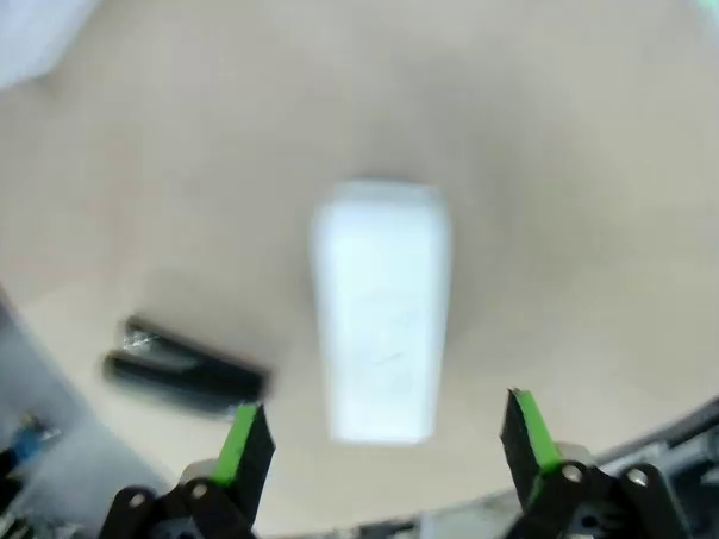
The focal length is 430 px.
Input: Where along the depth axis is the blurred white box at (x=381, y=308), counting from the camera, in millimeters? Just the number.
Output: 180
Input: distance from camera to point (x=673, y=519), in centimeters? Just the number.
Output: 6.3
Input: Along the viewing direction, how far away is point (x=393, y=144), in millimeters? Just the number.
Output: 219
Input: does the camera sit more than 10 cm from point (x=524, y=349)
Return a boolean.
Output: true
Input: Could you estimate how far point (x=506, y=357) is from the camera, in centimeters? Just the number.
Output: 26.4
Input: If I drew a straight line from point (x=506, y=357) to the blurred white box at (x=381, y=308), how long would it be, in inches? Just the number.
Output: 5.0
